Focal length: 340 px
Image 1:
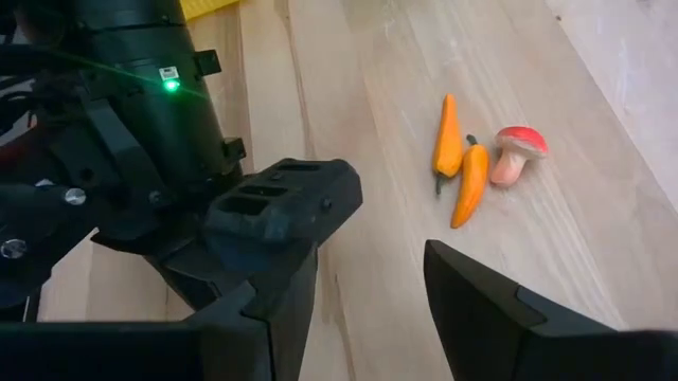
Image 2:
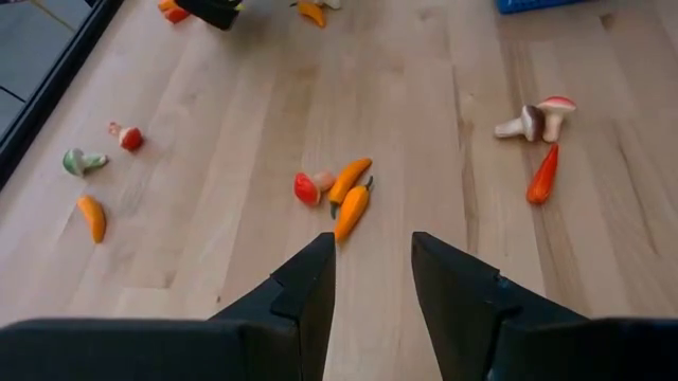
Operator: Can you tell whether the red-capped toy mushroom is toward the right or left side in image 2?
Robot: left
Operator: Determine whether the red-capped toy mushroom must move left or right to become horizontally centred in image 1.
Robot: left
